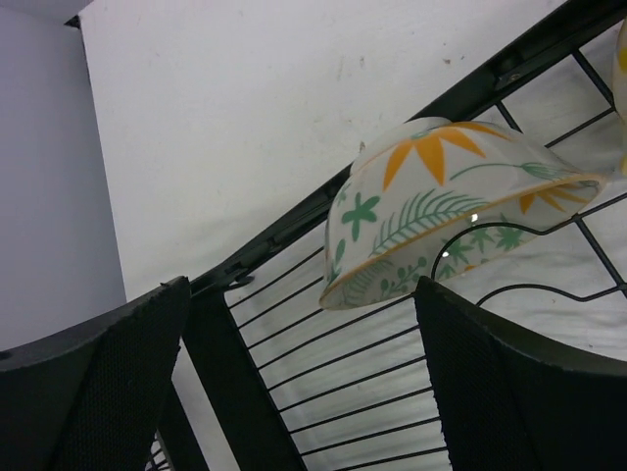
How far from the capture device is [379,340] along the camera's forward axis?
0.246 meters

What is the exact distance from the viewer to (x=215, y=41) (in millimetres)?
306

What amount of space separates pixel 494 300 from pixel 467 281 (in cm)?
1.7

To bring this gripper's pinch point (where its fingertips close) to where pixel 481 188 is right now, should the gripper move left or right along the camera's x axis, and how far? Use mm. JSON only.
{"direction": "right", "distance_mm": 56}

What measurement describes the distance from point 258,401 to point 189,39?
300mm

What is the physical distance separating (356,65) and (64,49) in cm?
38.8

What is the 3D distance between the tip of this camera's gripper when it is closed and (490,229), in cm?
11.1

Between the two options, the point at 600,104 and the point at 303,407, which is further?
the point at 303,407

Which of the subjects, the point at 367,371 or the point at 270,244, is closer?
the point at 270,244

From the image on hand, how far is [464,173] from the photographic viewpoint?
0.384 feet

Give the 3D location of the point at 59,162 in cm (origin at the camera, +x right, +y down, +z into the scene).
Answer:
(-29.3, -8.6, 42.5)

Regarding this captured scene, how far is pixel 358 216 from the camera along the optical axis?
13.3cm

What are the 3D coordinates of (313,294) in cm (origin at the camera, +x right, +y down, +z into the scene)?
(-0.4, 4.0, 27.0)

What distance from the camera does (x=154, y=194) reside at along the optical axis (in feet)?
1.231

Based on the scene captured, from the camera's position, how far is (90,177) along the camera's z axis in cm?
45.2

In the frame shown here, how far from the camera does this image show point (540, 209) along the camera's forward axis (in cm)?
17.5

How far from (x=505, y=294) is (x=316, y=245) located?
0.120m

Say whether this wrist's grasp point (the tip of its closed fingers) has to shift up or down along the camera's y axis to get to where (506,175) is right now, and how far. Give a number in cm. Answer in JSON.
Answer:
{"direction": "up", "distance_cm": 4.3}

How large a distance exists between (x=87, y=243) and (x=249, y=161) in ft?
0.877

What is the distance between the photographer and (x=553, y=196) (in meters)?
0.165

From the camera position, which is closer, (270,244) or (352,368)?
(270,244)

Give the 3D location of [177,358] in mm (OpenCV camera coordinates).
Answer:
(-144, 122, 386)

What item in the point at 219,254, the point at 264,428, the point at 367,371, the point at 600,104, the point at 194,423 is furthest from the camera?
the point at 194,423

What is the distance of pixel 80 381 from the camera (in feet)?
0.281

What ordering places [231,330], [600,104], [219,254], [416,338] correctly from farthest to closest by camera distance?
[219,254]
[231,330]
[416,338]
[600,104]

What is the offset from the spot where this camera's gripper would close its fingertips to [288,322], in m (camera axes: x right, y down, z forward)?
(-0.015, 0.038, 0.138)
